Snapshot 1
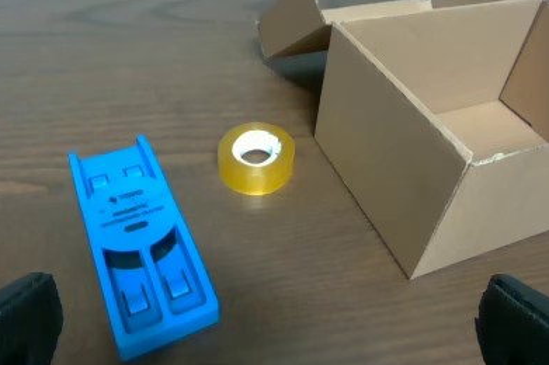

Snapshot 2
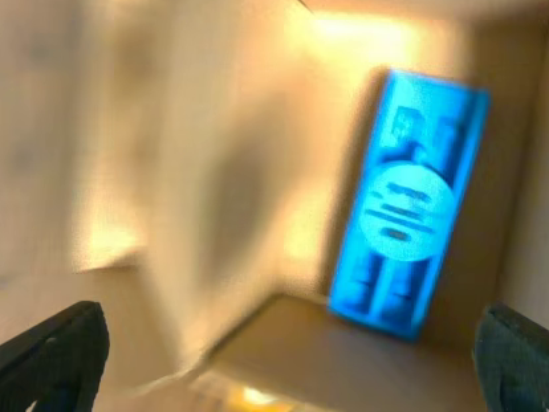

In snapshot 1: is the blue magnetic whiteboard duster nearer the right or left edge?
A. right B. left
B. left
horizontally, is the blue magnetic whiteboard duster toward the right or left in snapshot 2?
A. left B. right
B. right
